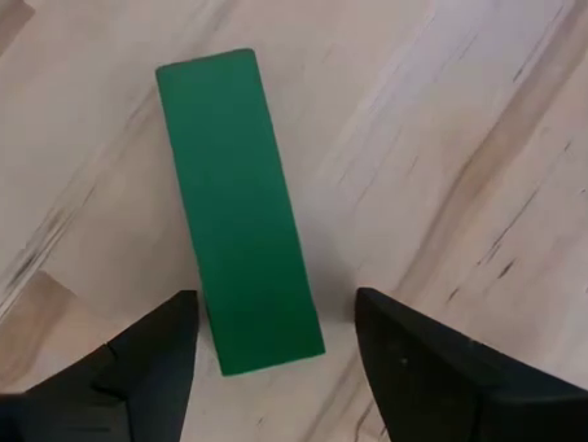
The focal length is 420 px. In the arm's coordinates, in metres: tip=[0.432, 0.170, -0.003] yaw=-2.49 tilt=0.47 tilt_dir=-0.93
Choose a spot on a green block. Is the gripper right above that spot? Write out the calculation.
Green block: pixel (220, 128)
Spot straight below the gripper: (280, 306)
Gap right in the image ≈ -0.015 m
Gap up in the image ≈ 0.043 m
Image right, in the arm's axes = (cos(yaw), sin(yaw)) = (cos(-2.49), sin(-2.49)) = (-0.795, -0.606)
Image up, in the arm's axes = (-sin(yaw), cos(yaw)) = (0.606, -0.795)
Move = gap right · image right + gap up · image up = -0.015 · (-0.795, -0.606) + 0.043 · (0.606, -0.795) = (0.038, -0.025) m
New position = tip + move = (0.432, 0.170) + (0.038, -0.025) = (0.470, 0.145) m
Length of the move = √(0.038² + (-0.025)²) = 0.045 m
Lined up (within 0.02 m)? 0.045 ≥ 0.02, so no
